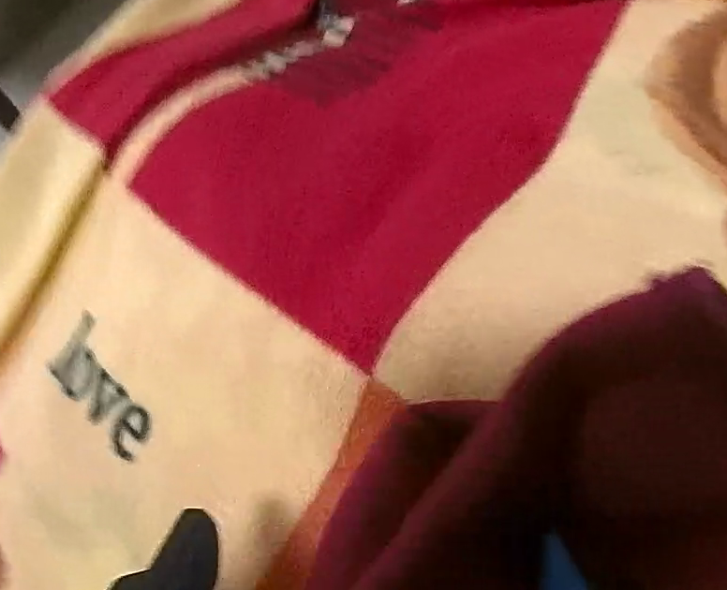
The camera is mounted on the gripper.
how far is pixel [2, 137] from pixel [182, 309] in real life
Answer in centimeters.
Around 176.2 centimeters, point to point.

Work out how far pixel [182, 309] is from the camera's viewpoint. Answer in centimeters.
Estimated at 17.1 centimeters.

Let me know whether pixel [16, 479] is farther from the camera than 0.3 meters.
no

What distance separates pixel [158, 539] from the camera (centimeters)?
14.7 centimeters from the camera.

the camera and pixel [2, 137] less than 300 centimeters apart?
yes

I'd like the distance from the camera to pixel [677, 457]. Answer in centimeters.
I'd say 11.0 centimeters.

